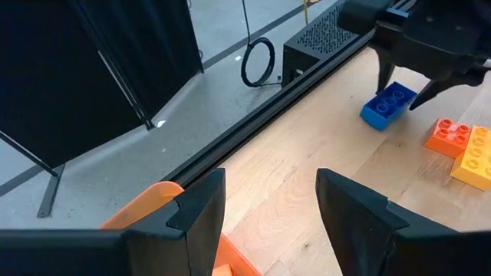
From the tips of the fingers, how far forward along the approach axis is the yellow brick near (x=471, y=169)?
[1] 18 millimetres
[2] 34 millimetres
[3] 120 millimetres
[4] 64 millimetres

3

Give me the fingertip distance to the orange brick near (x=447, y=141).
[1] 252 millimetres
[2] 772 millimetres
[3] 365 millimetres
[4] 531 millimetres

1

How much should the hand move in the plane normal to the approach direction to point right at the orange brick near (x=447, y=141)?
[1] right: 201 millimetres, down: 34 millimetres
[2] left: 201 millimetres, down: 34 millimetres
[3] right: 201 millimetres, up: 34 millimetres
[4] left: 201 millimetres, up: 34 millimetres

1

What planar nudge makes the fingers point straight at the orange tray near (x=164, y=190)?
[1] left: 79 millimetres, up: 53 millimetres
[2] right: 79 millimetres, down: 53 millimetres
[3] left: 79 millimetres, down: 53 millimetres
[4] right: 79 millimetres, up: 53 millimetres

3

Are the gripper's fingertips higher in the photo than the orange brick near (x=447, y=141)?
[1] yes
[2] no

2

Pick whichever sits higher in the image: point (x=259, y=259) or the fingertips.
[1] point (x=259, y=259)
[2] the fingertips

2

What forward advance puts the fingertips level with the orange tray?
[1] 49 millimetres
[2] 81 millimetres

2

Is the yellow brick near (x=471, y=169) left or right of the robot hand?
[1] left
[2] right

2

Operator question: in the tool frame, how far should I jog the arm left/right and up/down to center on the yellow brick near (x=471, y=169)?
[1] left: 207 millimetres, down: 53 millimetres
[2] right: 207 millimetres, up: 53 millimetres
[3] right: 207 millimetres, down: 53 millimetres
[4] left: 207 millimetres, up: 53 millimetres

3

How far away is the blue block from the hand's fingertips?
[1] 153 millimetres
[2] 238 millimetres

2

